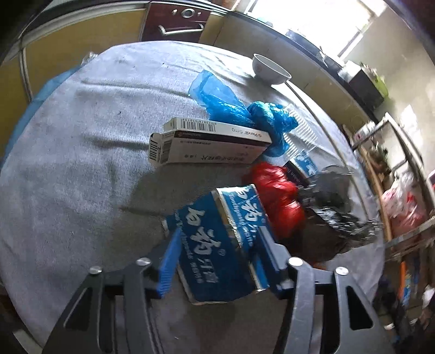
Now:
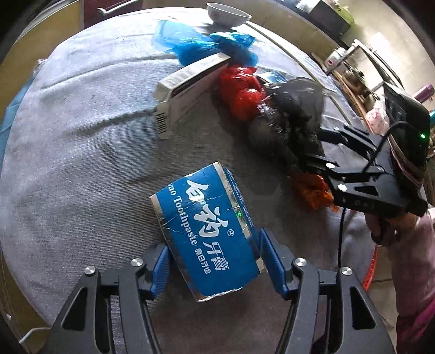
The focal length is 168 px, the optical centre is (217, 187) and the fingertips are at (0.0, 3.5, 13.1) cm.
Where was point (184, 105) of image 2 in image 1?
[190, 154]
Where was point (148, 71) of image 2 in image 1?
[176, 107]
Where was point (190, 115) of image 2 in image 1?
[194, 168]
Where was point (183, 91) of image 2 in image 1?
[192, 140]
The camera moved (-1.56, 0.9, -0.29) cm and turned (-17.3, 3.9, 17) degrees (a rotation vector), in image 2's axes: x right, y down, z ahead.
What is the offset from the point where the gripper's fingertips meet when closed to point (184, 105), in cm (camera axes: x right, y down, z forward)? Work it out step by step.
Match in image 1: (190, 154)
Lens distortion: too large to triangulate
Depth ≈ 14.1 cm
Right of the camera ≈ -3.1 cm
Down from the camera ≈ -7.6 cm
Offset = (right, down, depth) - fingertips = (-3.1, -7.6, 14.1) - (0.0, 3.5, 13.1) = (-3.1, -11.1, 1.0) cm
Would closing now pinch that exact spot? no
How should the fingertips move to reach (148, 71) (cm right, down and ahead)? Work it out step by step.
Match in image 1: (176, 107)
Lens distortion: too large to triangulate
Depth ≈ 15.9 cm
Right of the camera ≈ -8.6 cm
Down from the camera ≈ -14.4 cm
Offset = (right, down, depth) - fingertips = (-8.6, -14.4, 15.9) - (0.0, 3.5, 13.1) = (-8.6, -17.9, 2.8) cm
Would closing now pinch that exact spot? no
